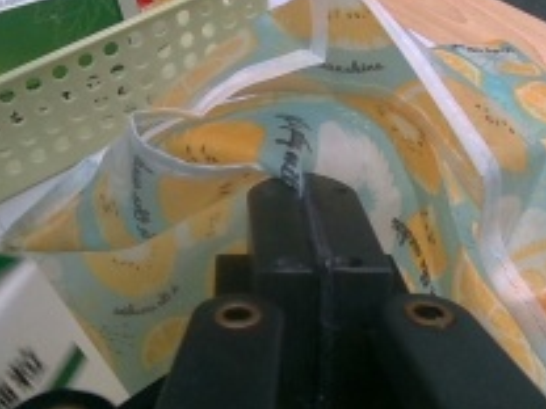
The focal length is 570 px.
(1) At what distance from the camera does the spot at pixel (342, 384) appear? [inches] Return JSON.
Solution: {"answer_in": 3.2}
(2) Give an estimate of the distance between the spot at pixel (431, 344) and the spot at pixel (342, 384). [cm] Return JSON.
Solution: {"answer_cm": 2.0}
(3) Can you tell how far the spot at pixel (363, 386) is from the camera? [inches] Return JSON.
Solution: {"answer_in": 3.2}
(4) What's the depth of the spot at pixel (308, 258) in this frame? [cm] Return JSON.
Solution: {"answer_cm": 8.6}
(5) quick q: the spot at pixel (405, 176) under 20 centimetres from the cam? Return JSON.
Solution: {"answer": true}
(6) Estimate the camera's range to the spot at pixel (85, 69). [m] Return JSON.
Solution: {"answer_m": 0.303}
